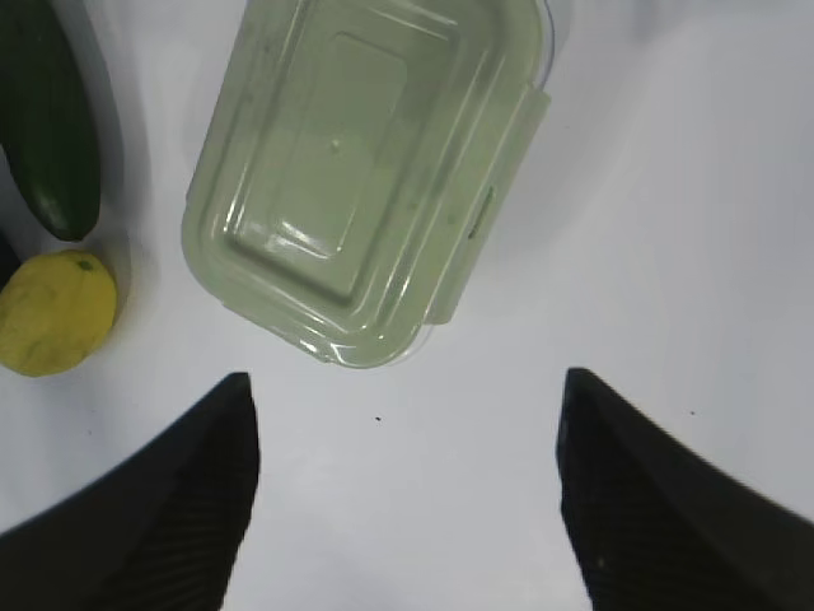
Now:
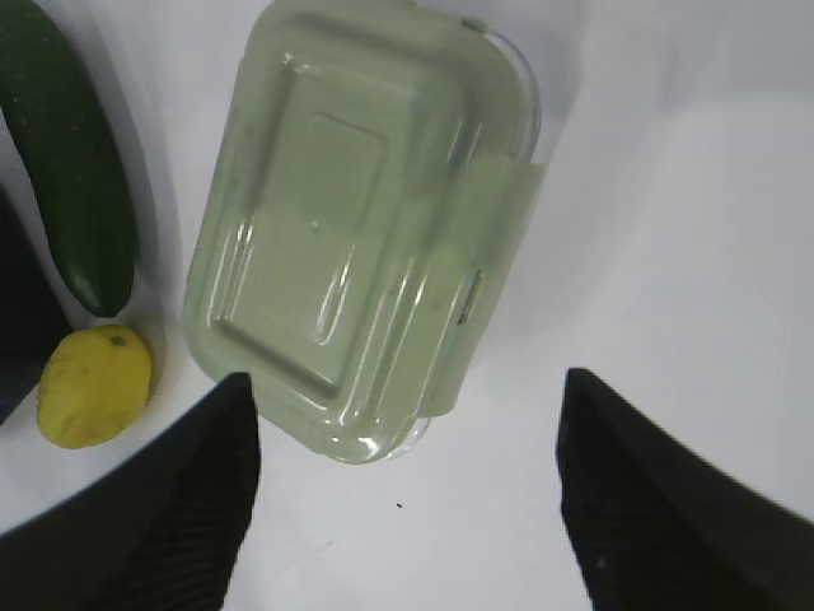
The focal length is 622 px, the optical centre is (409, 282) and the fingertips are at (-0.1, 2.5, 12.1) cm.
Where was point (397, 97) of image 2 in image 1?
[424, 20]
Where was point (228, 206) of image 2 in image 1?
[239, 122]
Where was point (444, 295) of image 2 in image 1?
[459, 211]
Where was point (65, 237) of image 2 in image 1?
[29, 154]
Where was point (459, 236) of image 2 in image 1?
[478, 156]
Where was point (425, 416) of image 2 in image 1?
[430, 323]
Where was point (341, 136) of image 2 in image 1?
[365, 56]
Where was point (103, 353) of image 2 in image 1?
[71, 276]
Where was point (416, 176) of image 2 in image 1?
[440, 98]
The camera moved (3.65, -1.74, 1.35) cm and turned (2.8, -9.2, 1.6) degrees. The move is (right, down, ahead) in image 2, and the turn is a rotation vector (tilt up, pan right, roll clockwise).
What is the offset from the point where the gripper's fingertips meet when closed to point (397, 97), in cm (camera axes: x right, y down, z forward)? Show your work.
Match in image 1: (424, 20)
Lens distortion: small
Corrected for the turn = (424, 20) rotated by (-2.8, 9.2, -1.6) degrees = (517, 50)
Parallax in x = 517 - 397 = 120 px
Pixels from centre = 517 - 409 = 108 px
Depth = (focal length * move right - pixels from centre * move ahead) / parallax = (622 * 3.65 - 108 * 1.35) / 120 = (2270.3 - 145.8) / 120 = 2124.5 / 120 = 17.7 cm
Right of the camera = (x - centre x) * depth / focal length = (397 - 409) * 17.7 / 622 = -0.3 cm
Down from the camera = (y - centre y) * depth / focal length = (97 - 282) * 17.7 / 622 = -5.3 cm
From the fingertips = (right, down, depth) - fingertips = (-0.3, -5.3, 17.7) - (-0.1, 2.5, 12.1) = (-0.2, -7.8, 5.6) cm
Between the fingers? no
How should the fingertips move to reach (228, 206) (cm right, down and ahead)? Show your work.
Match in image 1: (239, 122)
Lens distortion: small
Corrected for the turn = (239, 122) rotated by (-2.8, 9.2, -1.6) degrees = (340, 162)
Parallax in x = 340 - 228 = 112 px
Pixels from centre = 340 - 409 = -69 px
Depth = (focal length * move right - pixels from centre * move ahead) / parallax = (622 * 3.65 - (-69) * 1.35) / 112 = (2270.3 - (-93.15)) / 112 = 2363.45 / 112 = 21.1 cm
Right of the camera = (x - centre x) * depth / focal length = (228 - 409) * 21.1 / 622 = -6.1 cm
Down from the camera = (y - centre y) * depth / focal length = (206 - 282) * 21.1 / 622 = -2.6 cm
From the fingertips = (right, down, depth) - fingertips = (-6.1, -2.6, 21.1) - (-0.1, 2.5, 12.1) = (-6.0, -5.1, 9.0) cm
Between the fingers? no
